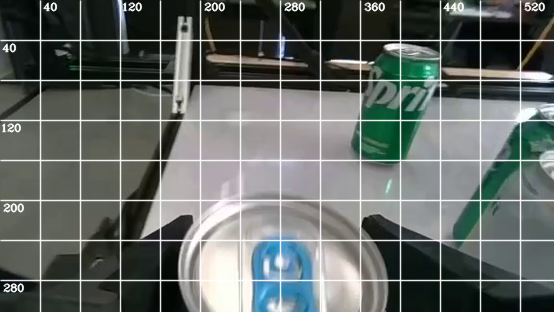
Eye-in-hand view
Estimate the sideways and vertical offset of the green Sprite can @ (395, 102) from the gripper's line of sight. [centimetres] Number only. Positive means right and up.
[13, 1]
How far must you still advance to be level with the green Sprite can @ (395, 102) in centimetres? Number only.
22
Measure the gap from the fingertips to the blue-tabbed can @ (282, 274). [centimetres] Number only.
3
